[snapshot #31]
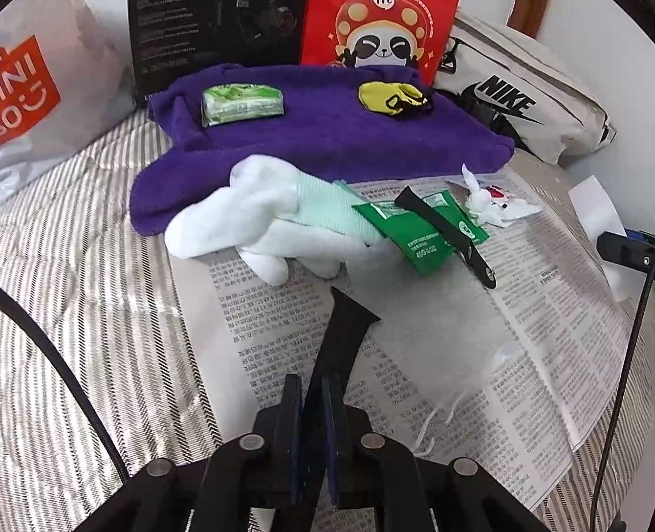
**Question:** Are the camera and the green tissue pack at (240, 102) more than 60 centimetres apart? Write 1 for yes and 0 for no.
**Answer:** 0

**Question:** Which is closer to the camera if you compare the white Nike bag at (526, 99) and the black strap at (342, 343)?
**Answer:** The black strap.

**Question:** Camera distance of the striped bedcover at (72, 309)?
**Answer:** 13.0 centimetres.

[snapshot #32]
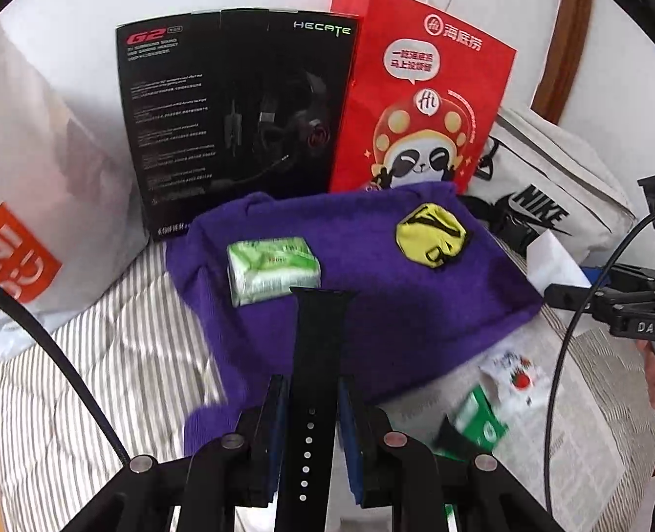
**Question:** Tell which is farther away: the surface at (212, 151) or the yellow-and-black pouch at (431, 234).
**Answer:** The yellow-and-black pouch at (431, 234).

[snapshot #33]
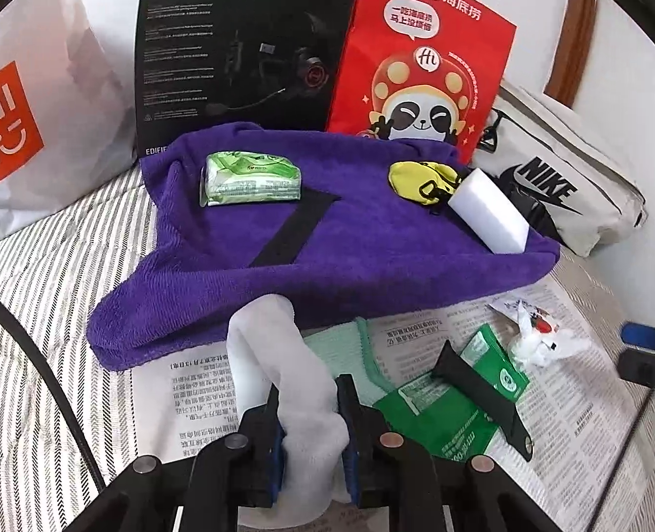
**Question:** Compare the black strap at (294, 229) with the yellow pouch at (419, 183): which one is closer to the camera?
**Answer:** The black strap.

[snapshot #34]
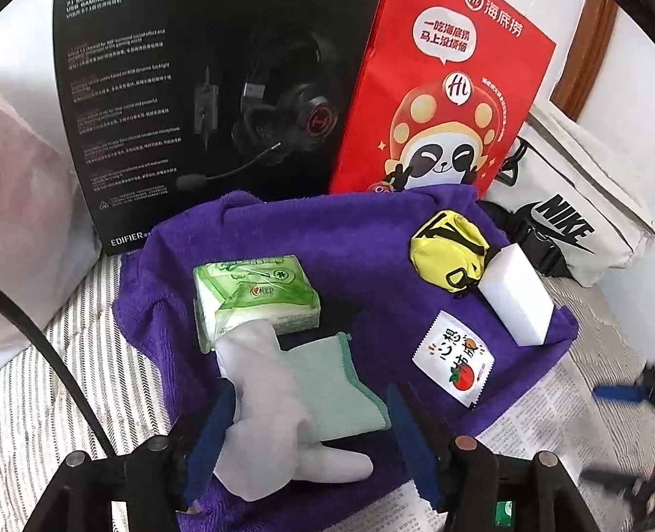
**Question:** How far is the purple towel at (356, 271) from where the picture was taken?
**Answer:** 24.7 centimetres.

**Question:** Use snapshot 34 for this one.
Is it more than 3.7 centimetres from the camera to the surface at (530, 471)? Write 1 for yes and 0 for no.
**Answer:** 1

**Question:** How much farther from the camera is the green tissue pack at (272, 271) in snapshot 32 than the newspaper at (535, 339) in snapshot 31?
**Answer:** 8.7 centimetres.

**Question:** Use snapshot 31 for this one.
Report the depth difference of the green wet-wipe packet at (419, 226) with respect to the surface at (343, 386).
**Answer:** 4.3 centimetres.

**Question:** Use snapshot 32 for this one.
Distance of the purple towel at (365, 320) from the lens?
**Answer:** 26.1 centimetres.

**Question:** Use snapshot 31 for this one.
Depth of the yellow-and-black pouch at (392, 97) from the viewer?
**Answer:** 30.3 centimetres.

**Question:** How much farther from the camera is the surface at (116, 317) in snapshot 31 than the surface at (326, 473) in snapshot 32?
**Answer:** 3.5 centimetres.

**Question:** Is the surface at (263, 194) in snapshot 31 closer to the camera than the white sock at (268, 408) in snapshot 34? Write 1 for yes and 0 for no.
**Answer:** 0

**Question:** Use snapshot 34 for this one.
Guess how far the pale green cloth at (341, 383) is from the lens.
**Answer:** 16.0 centimetres.

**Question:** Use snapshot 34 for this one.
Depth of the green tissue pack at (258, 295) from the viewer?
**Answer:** 18.3 centimetres.

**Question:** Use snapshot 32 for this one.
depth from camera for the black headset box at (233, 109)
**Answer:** 23.6 centimetres.

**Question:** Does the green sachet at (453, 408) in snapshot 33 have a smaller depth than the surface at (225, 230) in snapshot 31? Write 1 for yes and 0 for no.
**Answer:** 1

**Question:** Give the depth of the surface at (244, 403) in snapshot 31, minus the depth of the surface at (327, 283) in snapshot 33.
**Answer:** -2.4 centimetres.

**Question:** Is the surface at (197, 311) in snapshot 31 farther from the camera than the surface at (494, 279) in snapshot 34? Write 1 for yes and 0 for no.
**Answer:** 0

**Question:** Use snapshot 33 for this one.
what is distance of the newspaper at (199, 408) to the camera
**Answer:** 11.5 centimetres.

